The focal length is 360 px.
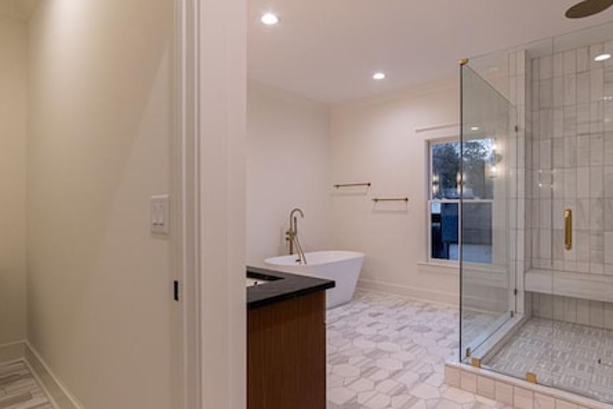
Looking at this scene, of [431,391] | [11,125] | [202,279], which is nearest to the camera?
[202,279]

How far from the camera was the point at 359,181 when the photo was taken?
488cm

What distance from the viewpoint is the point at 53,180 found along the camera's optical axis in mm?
2122

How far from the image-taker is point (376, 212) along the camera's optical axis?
4.71 m

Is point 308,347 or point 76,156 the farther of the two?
point 76,156

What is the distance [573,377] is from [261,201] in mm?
3209

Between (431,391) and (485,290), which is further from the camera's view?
(485,290)

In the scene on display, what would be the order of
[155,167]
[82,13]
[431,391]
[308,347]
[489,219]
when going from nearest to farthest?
[155,167] < [308,347] < [82,13] < [431,391] < [489,219]

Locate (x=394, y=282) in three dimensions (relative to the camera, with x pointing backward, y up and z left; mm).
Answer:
(-4538, -995, -1106)

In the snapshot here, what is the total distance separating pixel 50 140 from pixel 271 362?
191 centimetres

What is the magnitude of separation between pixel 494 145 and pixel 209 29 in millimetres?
2864

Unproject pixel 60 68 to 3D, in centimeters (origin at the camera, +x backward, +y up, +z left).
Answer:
(-204, 75, 136)

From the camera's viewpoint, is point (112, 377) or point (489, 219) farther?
point (489, 219)

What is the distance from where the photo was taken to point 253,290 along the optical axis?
4.41 ft

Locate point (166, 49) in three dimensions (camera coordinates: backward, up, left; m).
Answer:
(-1.16, 0.48, 0.44)

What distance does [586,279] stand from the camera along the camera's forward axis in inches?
123

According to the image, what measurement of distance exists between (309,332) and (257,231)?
2.85 metres

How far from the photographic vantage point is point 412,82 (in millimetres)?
4208

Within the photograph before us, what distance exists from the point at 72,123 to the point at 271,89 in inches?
110

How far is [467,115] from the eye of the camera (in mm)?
2754

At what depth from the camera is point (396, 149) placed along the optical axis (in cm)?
454

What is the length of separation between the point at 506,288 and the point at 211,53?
3290 mm

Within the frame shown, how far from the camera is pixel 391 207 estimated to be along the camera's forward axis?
4584mm
